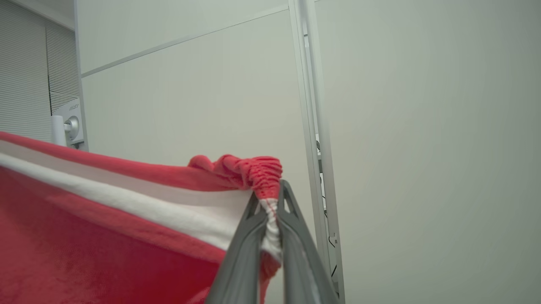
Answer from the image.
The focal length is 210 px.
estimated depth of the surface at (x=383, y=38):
61 centimeters
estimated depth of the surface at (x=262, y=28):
72 centimeters
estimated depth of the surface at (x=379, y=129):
62 centimeters
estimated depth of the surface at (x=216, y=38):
77 centimeters
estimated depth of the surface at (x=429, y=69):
58 centimeters
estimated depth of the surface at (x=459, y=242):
56 centimeters
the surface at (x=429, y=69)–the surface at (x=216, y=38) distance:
71 centimeters
